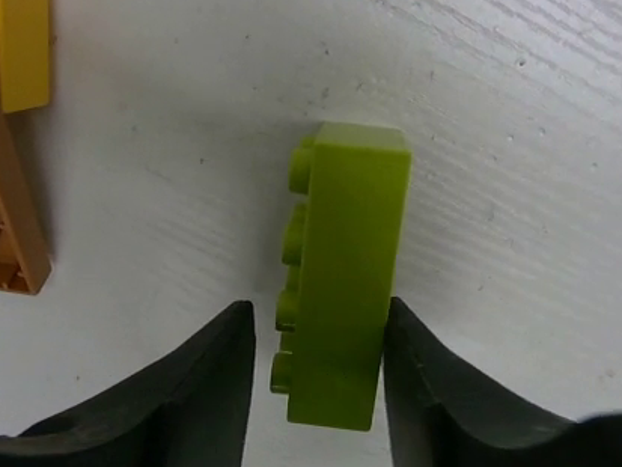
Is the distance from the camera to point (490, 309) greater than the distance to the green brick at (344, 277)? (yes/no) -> yes
